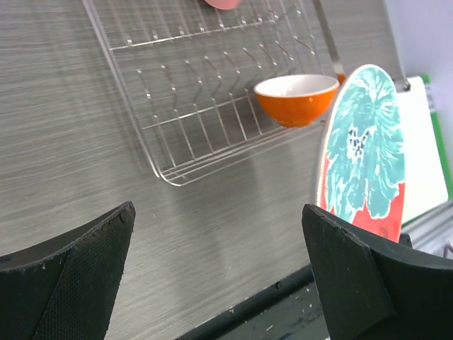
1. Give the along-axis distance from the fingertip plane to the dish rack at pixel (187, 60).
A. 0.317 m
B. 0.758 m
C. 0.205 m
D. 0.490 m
A. 0.317 m
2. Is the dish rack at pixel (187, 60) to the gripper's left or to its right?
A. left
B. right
A. left
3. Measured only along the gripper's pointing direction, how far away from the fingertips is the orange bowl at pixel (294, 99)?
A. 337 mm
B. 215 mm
B. 215 mm
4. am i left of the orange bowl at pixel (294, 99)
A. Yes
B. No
A. Yes
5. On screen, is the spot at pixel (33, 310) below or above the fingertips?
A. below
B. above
A. below
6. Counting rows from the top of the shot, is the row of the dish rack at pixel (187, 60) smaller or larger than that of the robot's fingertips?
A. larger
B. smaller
B. smaller
